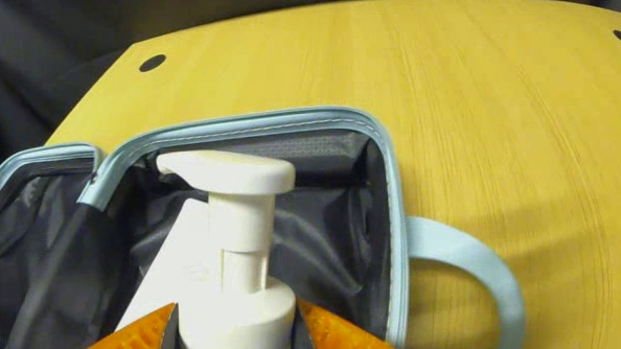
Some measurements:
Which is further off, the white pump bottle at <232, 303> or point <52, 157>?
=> Looks like point <52, 157>.
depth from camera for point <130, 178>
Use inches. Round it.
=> Around 10 in.
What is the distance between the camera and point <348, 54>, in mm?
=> Roughly 412 mm from the viewpoint.
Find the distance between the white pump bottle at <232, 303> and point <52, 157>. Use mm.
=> ~325 mm
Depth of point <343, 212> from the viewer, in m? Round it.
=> Roughly 0.25 m from the viewpoint.
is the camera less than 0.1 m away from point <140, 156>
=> nope
